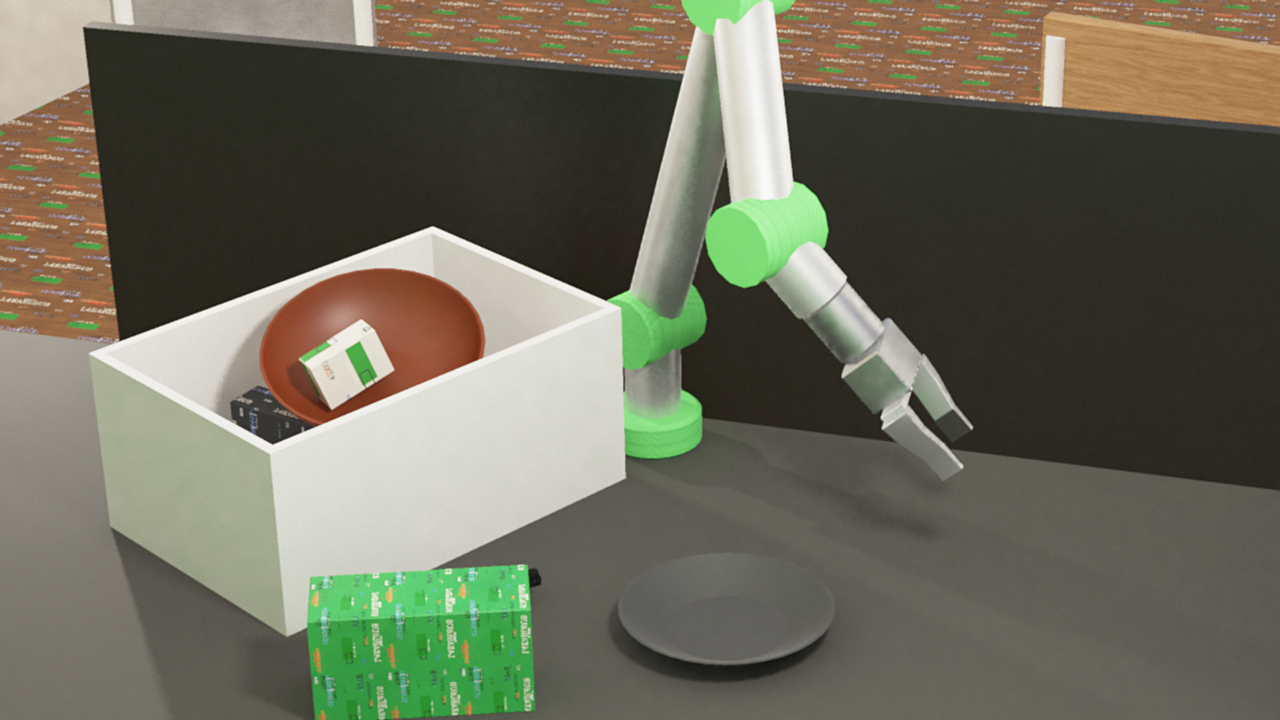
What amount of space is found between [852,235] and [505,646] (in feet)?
2.640

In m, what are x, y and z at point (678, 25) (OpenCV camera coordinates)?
(0.092, -0.795, 6.368)

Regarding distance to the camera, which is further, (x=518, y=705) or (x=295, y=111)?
(x=295, y=111)

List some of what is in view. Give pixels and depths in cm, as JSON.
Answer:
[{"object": "bowl", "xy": [401, 320], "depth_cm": 239.1}]

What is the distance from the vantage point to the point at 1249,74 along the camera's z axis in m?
3.665

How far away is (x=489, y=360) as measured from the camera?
2264 mm

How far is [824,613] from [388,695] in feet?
1.187

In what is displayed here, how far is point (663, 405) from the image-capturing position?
245.2 cm

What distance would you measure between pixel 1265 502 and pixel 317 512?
83.5 centimetres

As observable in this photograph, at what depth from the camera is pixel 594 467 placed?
7.854 feet

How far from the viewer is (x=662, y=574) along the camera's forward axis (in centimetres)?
223.3

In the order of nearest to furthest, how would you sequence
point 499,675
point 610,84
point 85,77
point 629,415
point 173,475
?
1. point 499,675
2. point 173,475
3. point 629,415
4. point 610,84
5. point 85,77

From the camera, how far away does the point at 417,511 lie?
225.6 cm

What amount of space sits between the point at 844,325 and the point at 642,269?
0.275 m

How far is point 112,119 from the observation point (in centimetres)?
292.5

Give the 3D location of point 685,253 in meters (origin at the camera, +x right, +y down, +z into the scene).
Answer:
(0.040, -0.094, 2.364)

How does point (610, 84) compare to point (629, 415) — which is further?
point (610, 84)

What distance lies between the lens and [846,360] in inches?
86.22
